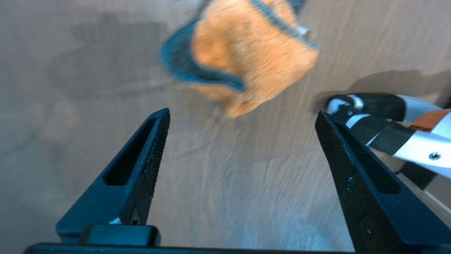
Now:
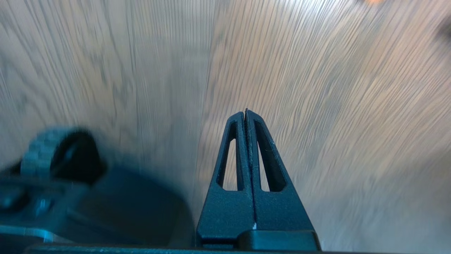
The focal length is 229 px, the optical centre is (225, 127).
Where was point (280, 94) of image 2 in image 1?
[180, 205]
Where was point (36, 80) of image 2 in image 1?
out of view
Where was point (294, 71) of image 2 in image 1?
[185, 184]
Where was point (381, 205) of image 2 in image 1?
[317, 230]
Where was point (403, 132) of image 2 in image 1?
[314, 182]
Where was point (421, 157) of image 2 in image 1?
[335, 191]
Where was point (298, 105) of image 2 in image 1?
[205, 205]
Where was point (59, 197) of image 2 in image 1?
out of view
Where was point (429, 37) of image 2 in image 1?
[307, 115]
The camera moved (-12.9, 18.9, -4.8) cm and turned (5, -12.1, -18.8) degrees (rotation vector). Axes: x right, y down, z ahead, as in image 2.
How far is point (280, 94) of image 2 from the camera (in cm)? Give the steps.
Match in image 1: (180, 205)
Lens distortion: small
With the camera's turn undone = (180, 205) rotated by (-5, 12.1, 18.8) degrees = (202, 214)
Parallax in y = 214 − 94 = 120 px
Pixels from centre = 214 − 127 = 87 px
Depth = (focal length × move down − pixels from centre × move ahead) ÷ parallax = (229 × 18.9 − 87 × (-4.8)) ÷ 120 = (4328.1 − (-417.6)) ÷ 120 = 4745.7 ÷ 120 = 39.5 cm
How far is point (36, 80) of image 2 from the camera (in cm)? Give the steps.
Match in image 1: out of view, so can't triangulate
Estimated depth ≈ 41.4 cm
